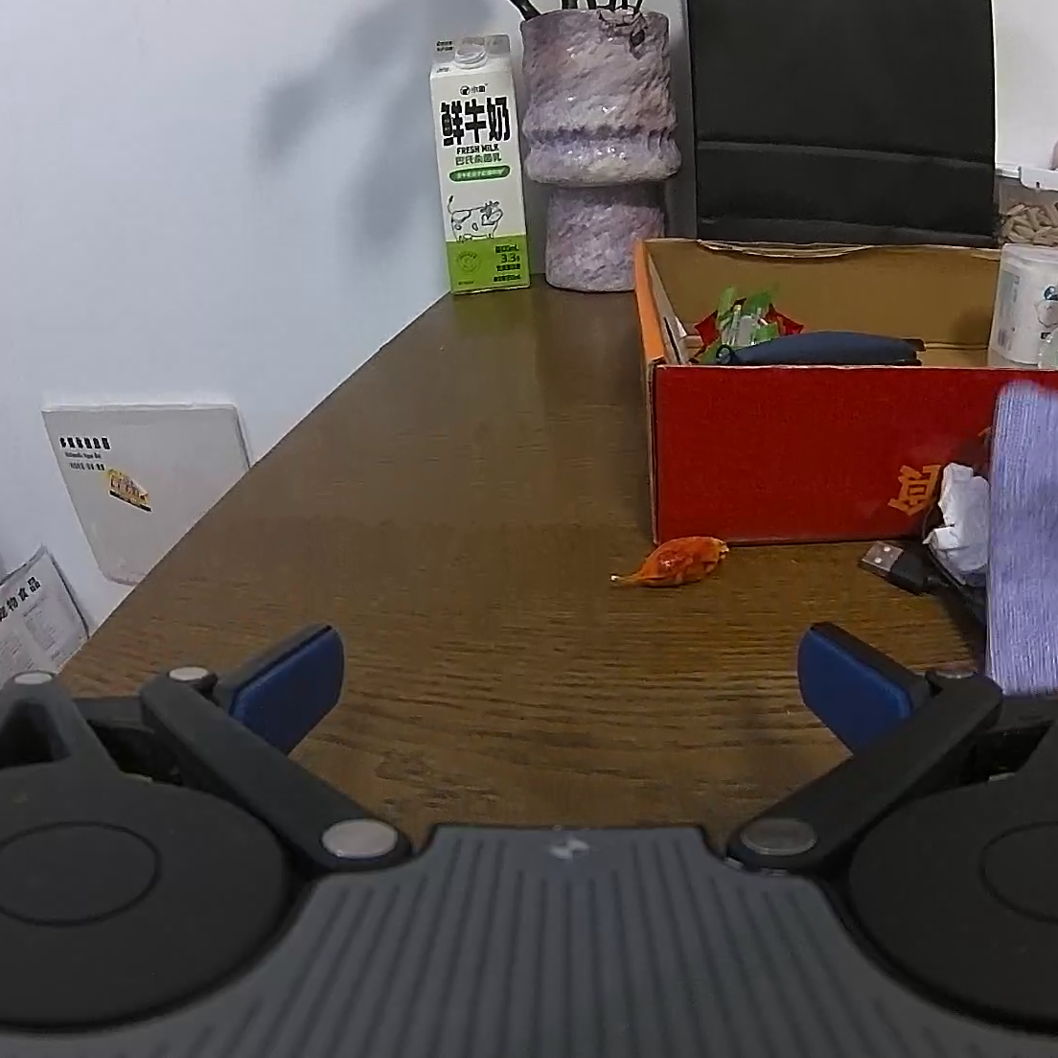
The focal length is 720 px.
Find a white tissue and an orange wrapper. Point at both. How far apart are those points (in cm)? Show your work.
White tissue: at (958, 545), depth ≈ 21.2 cm
Orange wrapper: at (676, 563), depth ≈ 24.0 cm
Offset in the image plane ≈ 9.3 cm
Depth offset = 24.0 - 21.2 = 2.8 cm
Straight-line distance = √(offset in the image plane² + depth offset²) = √(9.3² + 2.8²) = 9.7 cm
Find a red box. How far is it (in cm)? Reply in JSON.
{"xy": [761, 454], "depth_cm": 23.8}
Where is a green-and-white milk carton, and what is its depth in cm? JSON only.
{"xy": [479, 181], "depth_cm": 59.3}
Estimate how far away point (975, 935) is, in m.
0.041
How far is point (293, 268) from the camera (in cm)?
76.9
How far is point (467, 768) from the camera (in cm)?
17.9
